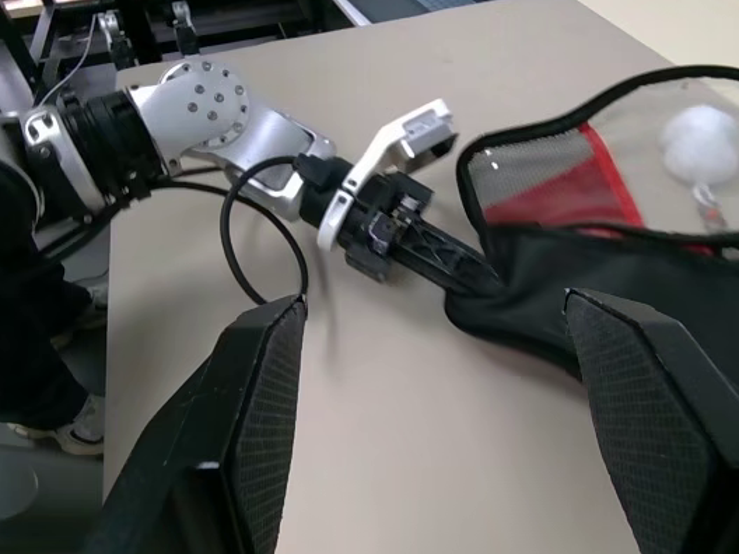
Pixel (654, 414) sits 7.2 centimeters from the camera.
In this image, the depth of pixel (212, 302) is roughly 38.9 centimeters.
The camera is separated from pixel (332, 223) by 33.6 centimeters.
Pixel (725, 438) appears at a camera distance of 6.1 centimeters.
